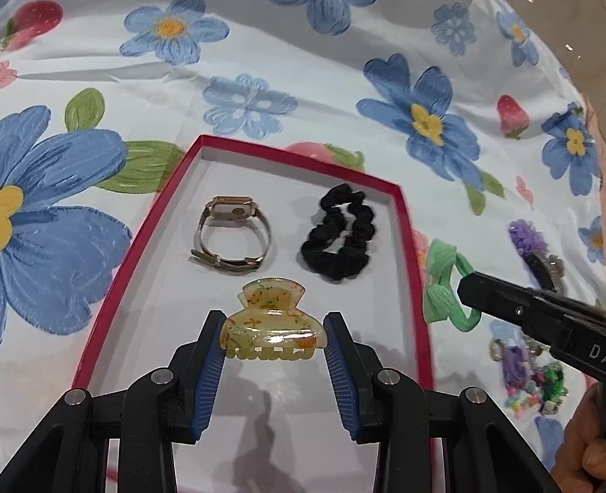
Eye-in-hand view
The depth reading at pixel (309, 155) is 12.3 in.
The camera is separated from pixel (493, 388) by 8.7 in.
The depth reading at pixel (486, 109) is 20.0 in.
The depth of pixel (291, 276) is 9.0 in.
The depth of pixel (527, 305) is 4.8 in.
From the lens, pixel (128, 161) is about 9.0 in away.
